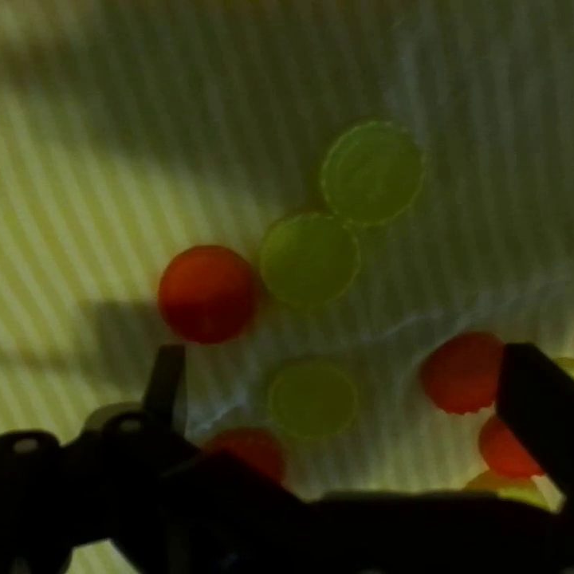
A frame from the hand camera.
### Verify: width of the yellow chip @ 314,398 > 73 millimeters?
No.

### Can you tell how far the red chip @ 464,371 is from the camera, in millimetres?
Roughly 201 millimeters.

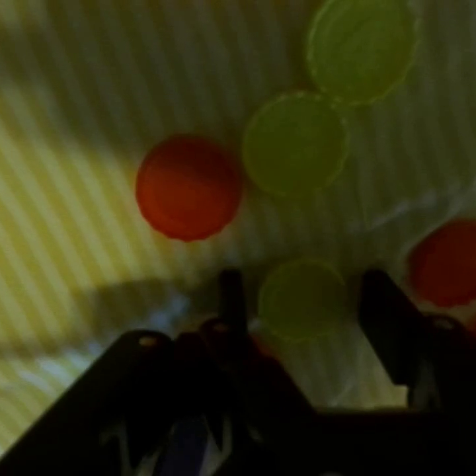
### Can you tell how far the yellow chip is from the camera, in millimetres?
Roughly 162 millimeters.

